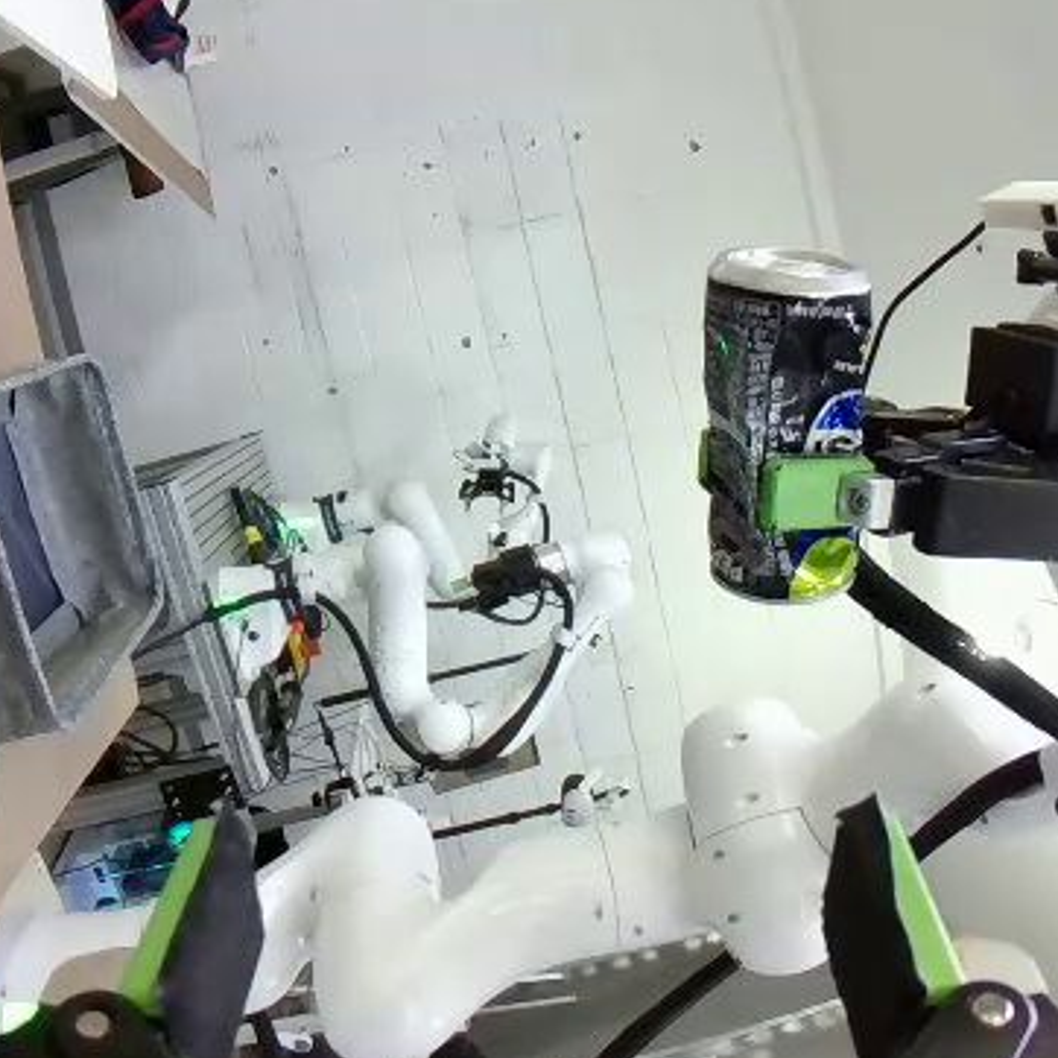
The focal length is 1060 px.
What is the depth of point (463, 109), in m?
3.333
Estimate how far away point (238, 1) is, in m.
3.166
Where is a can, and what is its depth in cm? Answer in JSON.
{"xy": [787, 308], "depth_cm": 29.2}
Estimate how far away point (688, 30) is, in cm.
330.4
